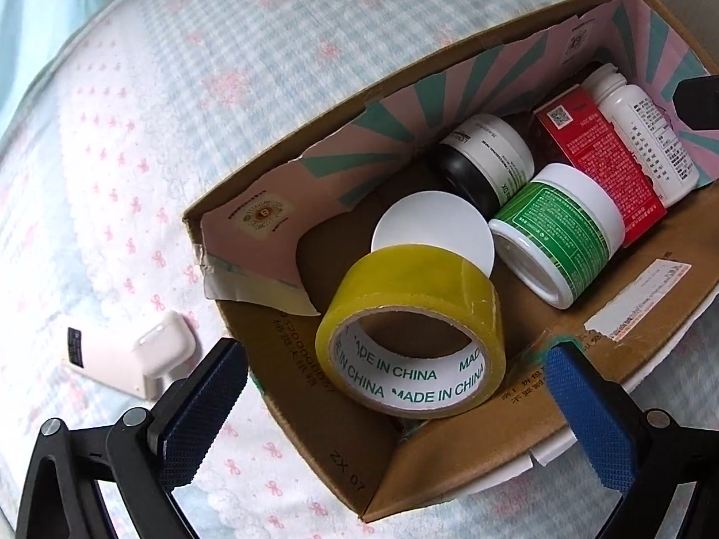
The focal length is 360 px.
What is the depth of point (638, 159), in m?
0.190
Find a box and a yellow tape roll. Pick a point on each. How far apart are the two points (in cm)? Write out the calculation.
Box: pixel (351, 447), depth ≈ 15.8 cm
Yellow tape roll: pixel (428, 281), depth ≈ 15.6 cm
Gap across the image ≈ 9.5 cm
Depth gap = 15.8 - 15.6 = 0.2 cm
Distance = √(gap across the image² + depth gap²) = √(9.5² + 0.2²) = 9.5 cm
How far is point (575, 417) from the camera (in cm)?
8.6
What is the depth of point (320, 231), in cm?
23.7
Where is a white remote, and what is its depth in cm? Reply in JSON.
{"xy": [125, 361], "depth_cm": 23.2}
